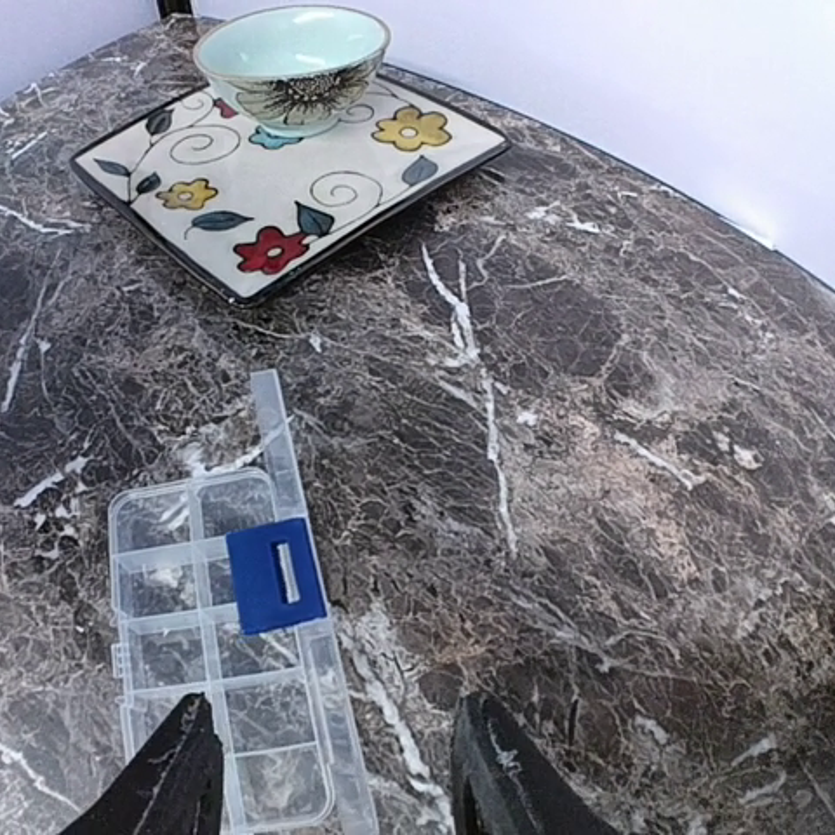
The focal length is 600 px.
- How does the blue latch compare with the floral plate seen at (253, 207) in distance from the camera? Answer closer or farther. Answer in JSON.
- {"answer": "closer"}
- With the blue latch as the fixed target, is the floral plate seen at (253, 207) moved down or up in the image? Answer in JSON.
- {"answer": "down"}
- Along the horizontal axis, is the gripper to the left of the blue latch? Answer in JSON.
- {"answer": false}
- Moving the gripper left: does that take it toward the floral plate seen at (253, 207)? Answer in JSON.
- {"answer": true}
